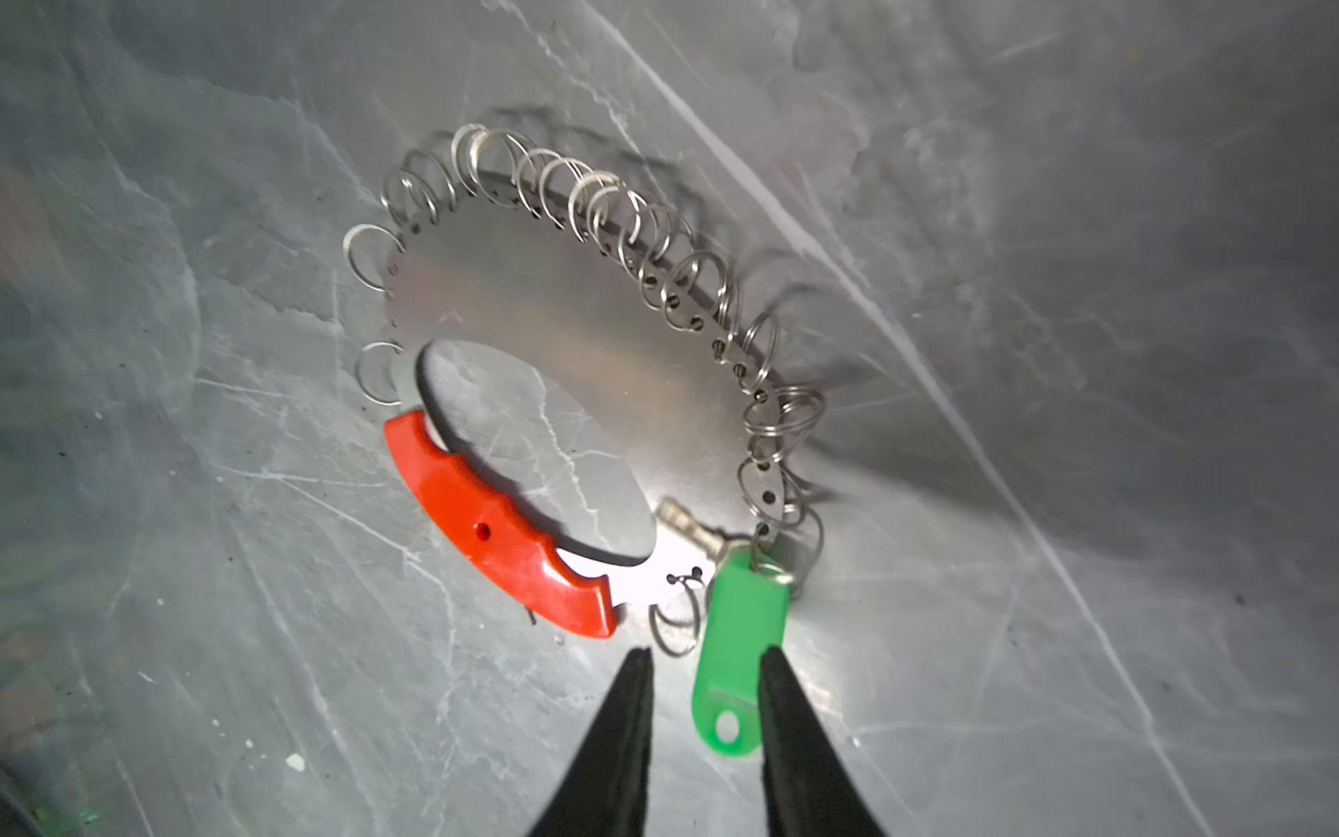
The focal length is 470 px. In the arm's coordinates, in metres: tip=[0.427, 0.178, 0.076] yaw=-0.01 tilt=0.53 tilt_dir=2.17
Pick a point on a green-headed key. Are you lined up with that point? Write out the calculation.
Green-headed key: pixel (740, 636)
Spot straight below the gripper: (744, 583)
Offset right in the picture: about 0.000 m
Offset up in the picture: about -0.010 m
Picture right, in the arm's axes = (cos(yaw), sin(yaw)) = (cos(-0.01), sin(-0.01)) = (1.000, -0.010)
Picture up, in the arm's axes = (-sin(yaw), cos(yaw)) = (0.010, 1.000)
Move = offset right * picture right + offset up * picture up = 0.000 * (1.000, -0.010) + (-0.010) * (0.010, 1.000) = (0.000, -0.010) m
Goal = tip + move = (0.427, 0.178) + (0.000, -0.010) = (0.427, 0.168) m
Length of the move = sqrt(0.000^2 + (-0.010)^2) = 0.010 m
Lined up (within 0.02 m)? 0.010 < 0.02, so yes
